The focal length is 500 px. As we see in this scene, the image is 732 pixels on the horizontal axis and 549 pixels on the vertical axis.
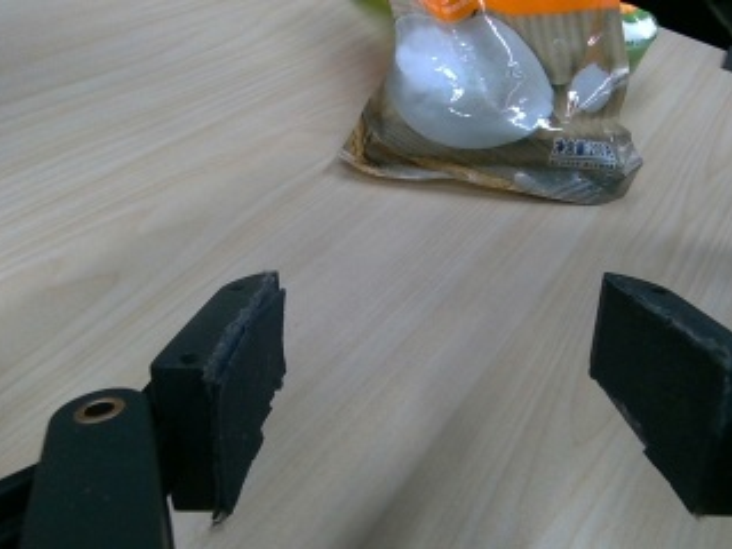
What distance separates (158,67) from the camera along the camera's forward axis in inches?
11.55

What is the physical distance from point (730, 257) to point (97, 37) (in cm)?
37.3

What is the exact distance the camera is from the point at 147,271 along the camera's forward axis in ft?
0.649

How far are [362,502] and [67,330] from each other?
0.118 m

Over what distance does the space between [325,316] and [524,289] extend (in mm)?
84

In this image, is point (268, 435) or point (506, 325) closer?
point (268, 435)

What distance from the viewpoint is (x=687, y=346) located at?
0.072 metres

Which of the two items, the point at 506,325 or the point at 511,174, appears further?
the point at 511,174

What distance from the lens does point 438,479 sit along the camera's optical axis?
0.154m

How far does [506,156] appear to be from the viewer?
0.768ft

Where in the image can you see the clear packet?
(499, 97)

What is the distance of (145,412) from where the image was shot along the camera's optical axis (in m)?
0.069

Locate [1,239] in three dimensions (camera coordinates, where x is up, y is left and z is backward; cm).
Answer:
(1.4, 14.3, -20.3)

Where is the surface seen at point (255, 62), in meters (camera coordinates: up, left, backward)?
(0.129, 0.067, -0.305)

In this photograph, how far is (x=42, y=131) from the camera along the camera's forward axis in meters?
0.248

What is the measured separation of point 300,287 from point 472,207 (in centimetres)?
9.3

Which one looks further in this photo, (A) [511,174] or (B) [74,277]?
(A) [511,174]

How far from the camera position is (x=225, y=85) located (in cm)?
28.7
